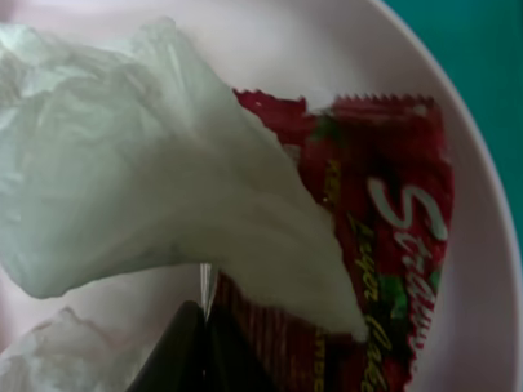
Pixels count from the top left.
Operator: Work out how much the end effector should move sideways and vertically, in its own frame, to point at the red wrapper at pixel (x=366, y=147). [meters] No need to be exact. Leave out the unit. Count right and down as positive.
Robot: (0.03, -0.04)
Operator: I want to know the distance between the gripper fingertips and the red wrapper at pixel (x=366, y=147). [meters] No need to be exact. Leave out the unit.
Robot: 0.05
